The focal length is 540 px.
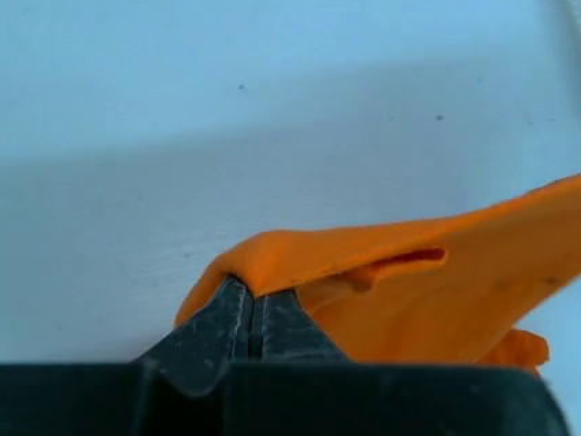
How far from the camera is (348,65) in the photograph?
0.54m

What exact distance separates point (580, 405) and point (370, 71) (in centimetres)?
39.2

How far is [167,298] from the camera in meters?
0.44

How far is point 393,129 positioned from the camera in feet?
1.76

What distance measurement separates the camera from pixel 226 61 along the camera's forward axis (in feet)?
1.64

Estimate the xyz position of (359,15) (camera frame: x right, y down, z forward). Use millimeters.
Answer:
(72, -209, 555)

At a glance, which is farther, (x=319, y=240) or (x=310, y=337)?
(x=319, y=240)

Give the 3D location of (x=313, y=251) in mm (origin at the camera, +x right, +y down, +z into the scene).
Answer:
(6, 9, 138)

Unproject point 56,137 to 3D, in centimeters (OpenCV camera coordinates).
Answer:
(-19.3, -6.6, 44.0)

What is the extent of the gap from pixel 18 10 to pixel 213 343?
47.1cm

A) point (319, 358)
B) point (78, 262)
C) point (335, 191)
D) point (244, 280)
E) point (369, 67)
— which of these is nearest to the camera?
point (319, 358)

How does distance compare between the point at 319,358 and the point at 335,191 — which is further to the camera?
the point at 335,191

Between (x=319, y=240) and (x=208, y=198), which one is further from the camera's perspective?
(x=208, y=198)

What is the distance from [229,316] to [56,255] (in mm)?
364

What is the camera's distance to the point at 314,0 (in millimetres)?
543

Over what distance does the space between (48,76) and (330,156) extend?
0.26 m

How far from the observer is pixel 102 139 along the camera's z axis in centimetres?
45.1

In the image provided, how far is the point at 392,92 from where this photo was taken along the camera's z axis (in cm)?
54.7

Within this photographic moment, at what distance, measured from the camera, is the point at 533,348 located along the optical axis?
0.50 m

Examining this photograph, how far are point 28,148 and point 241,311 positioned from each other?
1.288 ft

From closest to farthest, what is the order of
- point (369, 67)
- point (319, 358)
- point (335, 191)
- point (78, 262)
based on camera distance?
point (319, 358) → point (78, 262) → point (335, 191) → point (369, 67)

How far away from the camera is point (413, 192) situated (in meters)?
0.53

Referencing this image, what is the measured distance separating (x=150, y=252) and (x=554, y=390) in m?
0.41
